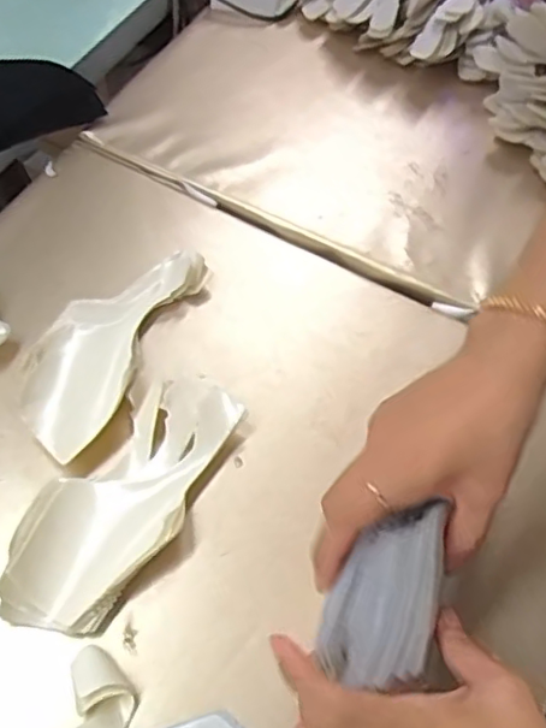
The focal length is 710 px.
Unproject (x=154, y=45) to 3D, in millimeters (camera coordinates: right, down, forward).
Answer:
(-126, -338, 741)

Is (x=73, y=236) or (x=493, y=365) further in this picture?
(x=73, y=236)

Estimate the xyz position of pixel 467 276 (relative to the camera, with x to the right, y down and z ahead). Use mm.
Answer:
(152, -70, 580)

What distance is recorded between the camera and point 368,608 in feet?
1.169

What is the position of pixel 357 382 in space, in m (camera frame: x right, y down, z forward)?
(0.062, 0.013, 0.535)

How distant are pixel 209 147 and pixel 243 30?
17.1 cm

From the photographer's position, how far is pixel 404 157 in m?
0.641

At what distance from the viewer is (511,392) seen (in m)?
0.364

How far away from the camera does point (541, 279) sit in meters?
0.381

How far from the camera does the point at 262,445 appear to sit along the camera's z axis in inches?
19.74

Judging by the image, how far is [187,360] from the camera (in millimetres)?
528

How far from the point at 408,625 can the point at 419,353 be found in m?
0.245

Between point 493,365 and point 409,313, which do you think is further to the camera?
point 409,313

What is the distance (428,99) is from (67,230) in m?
0.360

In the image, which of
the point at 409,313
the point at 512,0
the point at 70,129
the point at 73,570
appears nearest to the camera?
the point at 73,570

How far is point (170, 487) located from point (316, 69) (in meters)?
0.456

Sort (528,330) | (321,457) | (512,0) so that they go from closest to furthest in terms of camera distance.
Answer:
(528,330)
(321,457)
(512,0)

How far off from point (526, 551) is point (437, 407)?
171 millimetres

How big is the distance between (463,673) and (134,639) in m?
0.192

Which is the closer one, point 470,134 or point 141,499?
point 141,499

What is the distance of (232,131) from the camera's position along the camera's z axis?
64.9 cm

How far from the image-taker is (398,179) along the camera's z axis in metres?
0.624

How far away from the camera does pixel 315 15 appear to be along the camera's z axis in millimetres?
718
